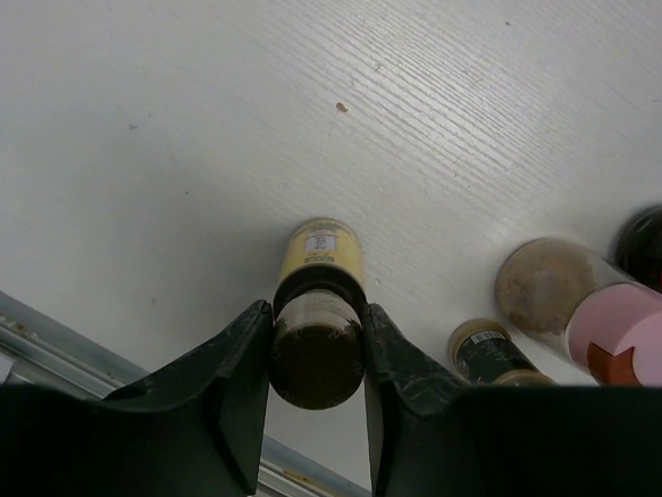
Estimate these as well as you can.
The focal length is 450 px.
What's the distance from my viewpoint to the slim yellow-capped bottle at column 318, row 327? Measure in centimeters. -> Somewhere near 12.6 centimeters.
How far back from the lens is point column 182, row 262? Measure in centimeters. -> 27.4 centimeters or so.
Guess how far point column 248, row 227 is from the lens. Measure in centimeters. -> It's 26.9 centimeters away.
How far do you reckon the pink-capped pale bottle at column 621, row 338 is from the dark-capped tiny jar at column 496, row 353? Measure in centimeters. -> Best guess: 7.6 centimeters.
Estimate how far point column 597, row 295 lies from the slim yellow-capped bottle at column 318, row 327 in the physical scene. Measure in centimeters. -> ~14.4 centimeters
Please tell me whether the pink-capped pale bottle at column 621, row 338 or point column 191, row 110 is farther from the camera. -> It's point column 191, row 110.
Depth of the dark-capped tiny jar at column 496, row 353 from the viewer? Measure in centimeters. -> Approximately 24.2 centimeters.
